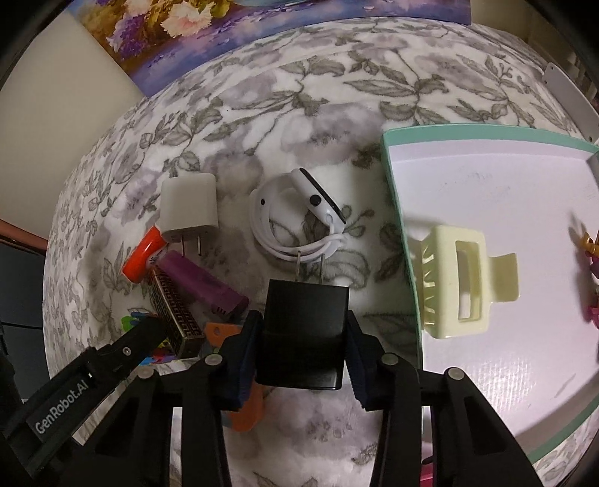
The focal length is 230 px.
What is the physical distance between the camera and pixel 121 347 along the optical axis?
0.086m

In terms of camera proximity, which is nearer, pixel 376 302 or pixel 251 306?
pixel 376 302

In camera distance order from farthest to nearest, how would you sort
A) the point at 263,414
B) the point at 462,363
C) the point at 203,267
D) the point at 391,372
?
the point at 203,267, the point at 263,414, the point at 462,363, the point at 391,372

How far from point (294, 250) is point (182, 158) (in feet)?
0.525

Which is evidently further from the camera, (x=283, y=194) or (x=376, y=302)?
(x=283, y=194)

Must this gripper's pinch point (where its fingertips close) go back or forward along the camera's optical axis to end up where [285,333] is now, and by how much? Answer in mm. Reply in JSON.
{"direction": "back", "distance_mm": 33}

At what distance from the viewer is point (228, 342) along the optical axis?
86 millimetres

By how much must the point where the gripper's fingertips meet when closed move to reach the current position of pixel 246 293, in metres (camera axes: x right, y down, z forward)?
(-0.034, -0.013, 0.014)

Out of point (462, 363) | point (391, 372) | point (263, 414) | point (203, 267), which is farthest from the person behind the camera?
point (203, 267)

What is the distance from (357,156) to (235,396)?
0.148m

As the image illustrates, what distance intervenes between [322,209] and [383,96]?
127mm

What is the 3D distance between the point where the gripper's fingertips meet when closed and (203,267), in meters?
0.081

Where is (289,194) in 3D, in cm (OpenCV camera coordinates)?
(-0.6, -4.1, 14.8)

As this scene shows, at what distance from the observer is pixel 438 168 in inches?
4.73

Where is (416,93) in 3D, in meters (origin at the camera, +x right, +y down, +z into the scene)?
(0.097, -0.135, 0.136)

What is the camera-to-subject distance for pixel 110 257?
202mm

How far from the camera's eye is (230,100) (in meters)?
0.184

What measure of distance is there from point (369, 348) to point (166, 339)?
5.02 inches

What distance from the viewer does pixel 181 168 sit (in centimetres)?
18.7

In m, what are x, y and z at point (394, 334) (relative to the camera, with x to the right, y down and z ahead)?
(0.052, 0.042, 0.114)

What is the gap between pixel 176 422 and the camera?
139mm

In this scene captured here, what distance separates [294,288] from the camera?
101mm

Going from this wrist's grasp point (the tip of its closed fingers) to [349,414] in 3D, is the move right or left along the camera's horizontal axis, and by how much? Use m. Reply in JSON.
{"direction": "right", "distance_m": 0.029}

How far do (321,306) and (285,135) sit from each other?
0.130 meters

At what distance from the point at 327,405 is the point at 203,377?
0.278 ft

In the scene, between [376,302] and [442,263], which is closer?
[442,263]

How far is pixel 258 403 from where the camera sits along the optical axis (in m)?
0.115
